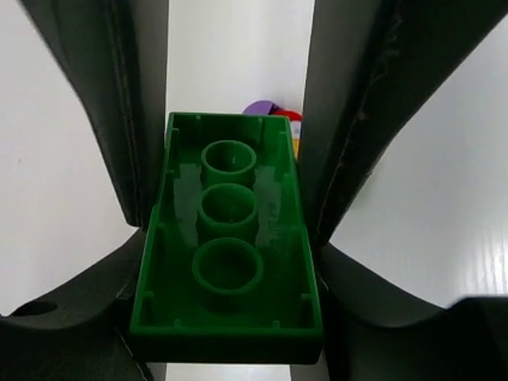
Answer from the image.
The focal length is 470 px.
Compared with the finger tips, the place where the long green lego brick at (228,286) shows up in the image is lower.
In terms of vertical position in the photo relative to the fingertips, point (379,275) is further down.
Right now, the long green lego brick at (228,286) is 0.06 m from the gripper tips.
